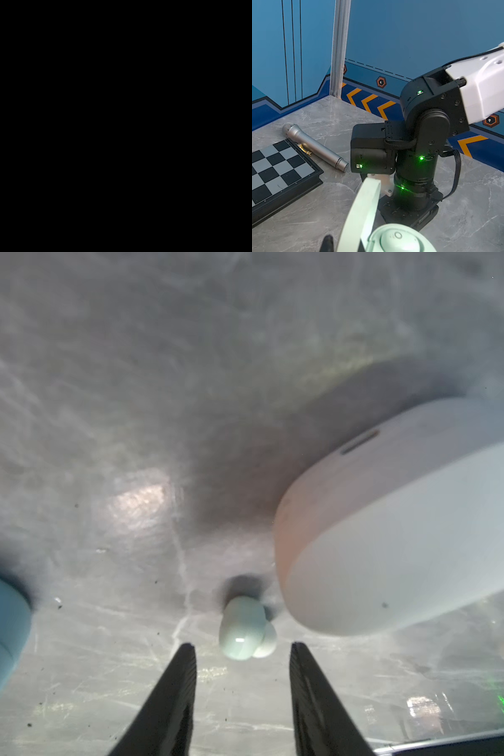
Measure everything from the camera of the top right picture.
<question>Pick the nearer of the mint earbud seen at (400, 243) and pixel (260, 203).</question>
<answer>The mint earbud seen at (400, 243)</answer>
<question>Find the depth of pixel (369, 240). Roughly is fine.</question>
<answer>107 millimetres</answer>
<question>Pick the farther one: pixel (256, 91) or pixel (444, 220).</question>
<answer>Pixel (256, 91)</answer>
